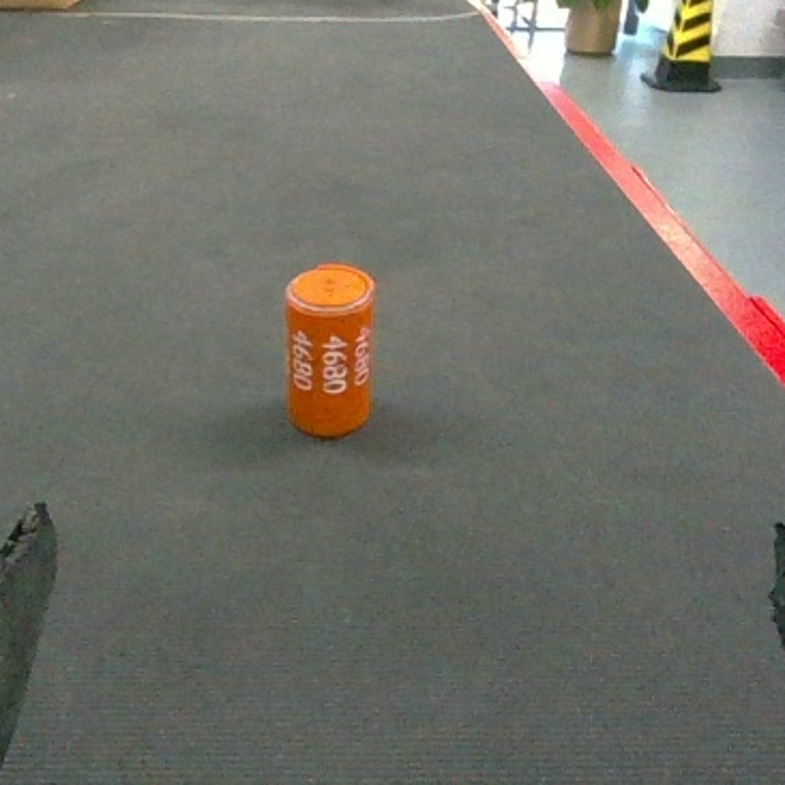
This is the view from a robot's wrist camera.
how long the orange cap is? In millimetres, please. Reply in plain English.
I'd put the orange cap at 92 mm.
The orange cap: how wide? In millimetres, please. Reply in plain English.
43 mm
